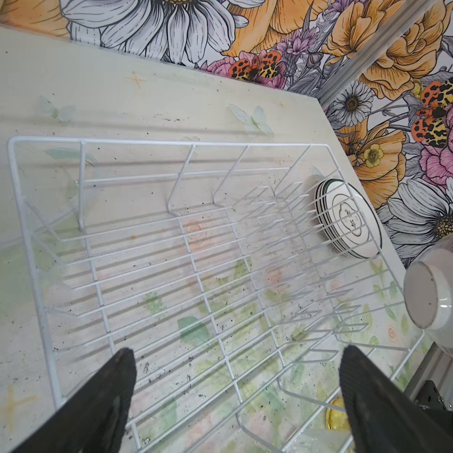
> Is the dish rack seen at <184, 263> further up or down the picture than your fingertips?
up
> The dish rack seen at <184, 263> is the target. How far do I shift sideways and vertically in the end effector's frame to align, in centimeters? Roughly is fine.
7 left, 12 down
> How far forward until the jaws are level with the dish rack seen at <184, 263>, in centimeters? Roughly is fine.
23
